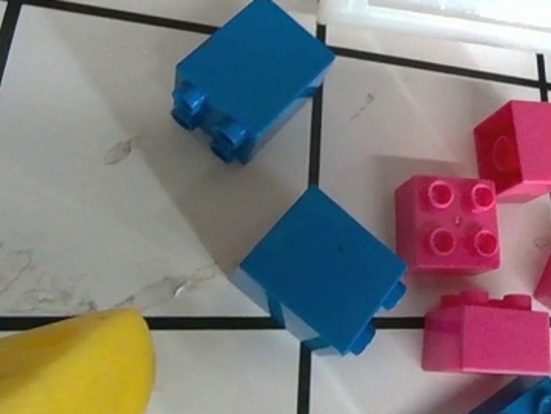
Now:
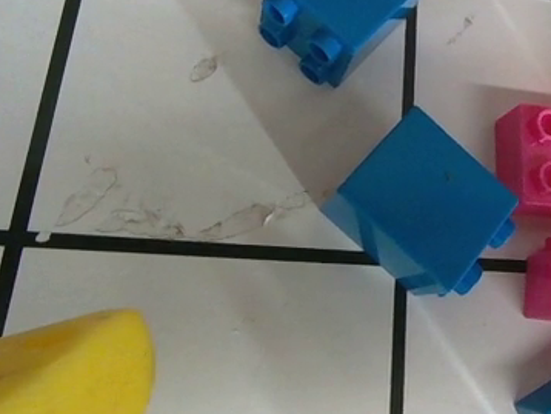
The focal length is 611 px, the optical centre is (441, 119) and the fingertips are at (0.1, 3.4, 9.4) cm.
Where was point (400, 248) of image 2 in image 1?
[297, 315]
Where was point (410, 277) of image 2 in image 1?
[310, 340]
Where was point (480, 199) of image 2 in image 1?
[371, 266]
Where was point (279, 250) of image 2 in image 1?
[189, 320]
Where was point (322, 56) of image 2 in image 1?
[228, 141]
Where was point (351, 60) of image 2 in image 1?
[256, 143]
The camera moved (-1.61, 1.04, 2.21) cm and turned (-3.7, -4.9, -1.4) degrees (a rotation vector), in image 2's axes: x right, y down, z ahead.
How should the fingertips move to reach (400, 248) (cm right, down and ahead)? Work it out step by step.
Match in image 1: (297, 315)
Lens distortion: small
With the camera's turn undone = (297, 315) rotated by (3.7, 4.9, 1.4) degrees = (349, 267)
Shift in x = 349 - 400 = -51 px
Pixels from centre = 349 - 441 = -92 px
Depth = (focal length * move right - pixels from centre * move ahead) / shift = (611 * (-1.61) - (-92) * 2.21) / (-51) = (-983.71 - (-203.32)) / (-51) = -780.39 / (-51) = 15.3 cm
Right of the camera = (x - centre x) * depth / focal length = (400 - 441) * 15.3 / 611 = -1.0 cm
Down from the camera = (y - centre y) * depth / focal length = (248 - 119) * 15.3 / 611 = 3.2 cm
Offset = (right, down, depth) - fingertips = (-1.0, 3.2, 15.3) - (0.1, 3.4, 9.4) = (-1.1, -0.2, 5.9) cm
Between the fingers? no
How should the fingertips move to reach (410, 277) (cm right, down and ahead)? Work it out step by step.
Match in image 1: (310, 340)
Lens distortion: small
With the camera's turn undone = (310, 340) rotated by (3.7, 4.9, 1.4) degrees = (361, 291)
Shift in x = 361 - 410 = -49 px
Pixels from centre = 361 - 441 = -80 px
Depth = (focal length * move right - pixels from centre * move ahead) / shift = (611 * (-1.61) - (-80) * 2.21) / (-49) = (-983.71 - (-176.8)) / (-49) = -806.91 / (-49) = 16.5 cm
Right of the camera = (x - centre x) * depth / focal length = (410 - 441) * 16.5 / 611 = -0.8 cm
Down from the camera = (y - centre y) * depth / focal length = (277 - 119) * 16.5 / 611 = 4.3 cm
Offset = (right, down, depth) - fingertips = (-0.8, 4.3, 16.5) - (0.1, 3.4, 9.4) = (-0.9, 0.9, 7.1) cm
Between the fingers? no
